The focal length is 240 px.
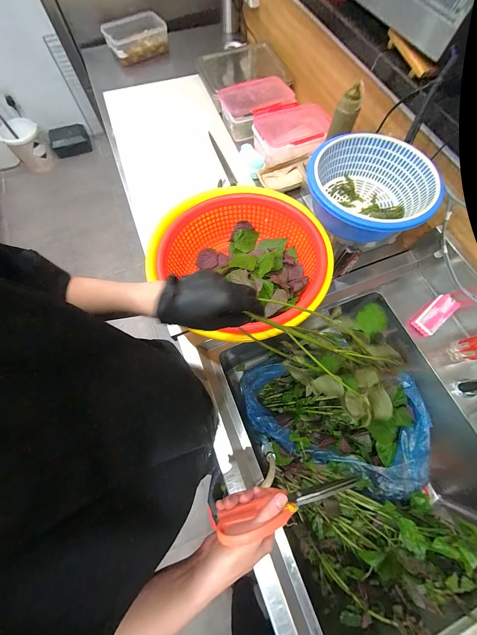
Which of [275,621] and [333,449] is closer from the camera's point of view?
[275,621]

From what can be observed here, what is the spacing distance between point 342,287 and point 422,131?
0.399 metres

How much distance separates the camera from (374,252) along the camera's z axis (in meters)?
0.746

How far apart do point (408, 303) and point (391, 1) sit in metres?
1.023

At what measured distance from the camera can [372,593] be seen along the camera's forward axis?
517mm

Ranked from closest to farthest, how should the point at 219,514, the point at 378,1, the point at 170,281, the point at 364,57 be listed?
the point at 170,281 → the point at 219,514 → the point at 378,1 → the point at 364,57

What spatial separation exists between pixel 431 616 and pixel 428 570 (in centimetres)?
6.7

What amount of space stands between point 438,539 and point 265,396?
490mm

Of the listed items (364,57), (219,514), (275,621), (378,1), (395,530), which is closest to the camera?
(219,514)

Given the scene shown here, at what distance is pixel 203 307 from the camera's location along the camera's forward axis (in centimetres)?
29.8

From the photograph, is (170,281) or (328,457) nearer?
(170,281)

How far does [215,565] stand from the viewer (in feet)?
0.930

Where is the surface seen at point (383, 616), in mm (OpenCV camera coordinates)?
(295, 611, 479)

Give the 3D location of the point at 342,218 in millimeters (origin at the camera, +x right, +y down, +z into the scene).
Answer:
(236, -224, 532)

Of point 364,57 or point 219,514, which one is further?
point 364,57

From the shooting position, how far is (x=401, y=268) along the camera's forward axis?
2.318 feet

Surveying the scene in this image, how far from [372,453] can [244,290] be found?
2.303 ft

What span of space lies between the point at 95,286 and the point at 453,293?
2.815 feet

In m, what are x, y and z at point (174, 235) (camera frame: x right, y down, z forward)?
(-0.161, -0.207, 0.589)

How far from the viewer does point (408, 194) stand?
57.2cm

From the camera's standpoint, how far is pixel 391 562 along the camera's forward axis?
52.7cm

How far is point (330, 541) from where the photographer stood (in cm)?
62.7

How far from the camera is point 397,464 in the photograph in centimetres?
60.9
